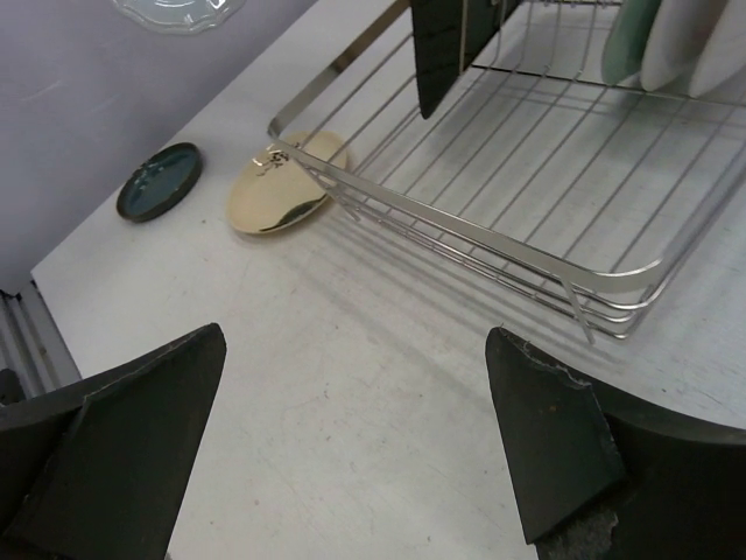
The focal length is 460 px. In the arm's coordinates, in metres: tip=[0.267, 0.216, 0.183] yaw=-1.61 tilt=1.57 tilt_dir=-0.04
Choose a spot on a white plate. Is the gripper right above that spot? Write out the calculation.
White plate: at (684, 22)
Going straight down, the gripper lands at: (472, 478)
Error right in the picture: about 0.180 m
Error up in the picture: about 0.208 m
Picture right, in the arm's axes = (cos(yaw), sin(yaw)) = (cos(-1.61), sin(-1.61)) = (-0.039, -0.999)
Picture up, in the arm's axes = (-sin(yaw), cos(yaw)) = (0.999, -0.039)
Move = error right * picture right + error up * picture up = 0.180 * (-0.039, -0.999) + 0.208 * (0.999, -0.039) = (0.201, -0.188) m
Target = tip + move = (0.267, 0.216) + (0.201, -0.188) = (0.468, 0.028) m
Length of the move = sqrt(0.201^2 + (-0.188)^2) = 0.275 m
Lined up (within 0.02 m)? 0.275 >= 0.02, so no
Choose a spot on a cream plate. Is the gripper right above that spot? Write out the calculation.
Cream plate: at (273, 195)
Going straight down, the gripper lands at: (472, 478)
Error right in the picture: about -0.180 m
Error up in the picture: about 0.317 m
Picture right, in the arm's axes = (cos(yaw), sin(yaw)) = (cos(-1.61), sin(-1.61)) = (-0.039, -0.999)
Picture up, in the arm's axes = (-sin(yaw), cos(yaw)) = (0.999, -0.039)
Move = error right * picture right + error up * picture up = -0.180 * (-0.039, -0.999) + 0.317 * (0.999, -0.039) = (0.324, 0.167) m
Target = tip + move = (0.267, 0.216) + (0.324, 0.167) = (0.591, 0.383) m
Length of the move = sqrt(0.324^2 + 0.167^2) = 0.365 m
Lined up (within 0.02 m)? 0.365 >= 0.02, so no
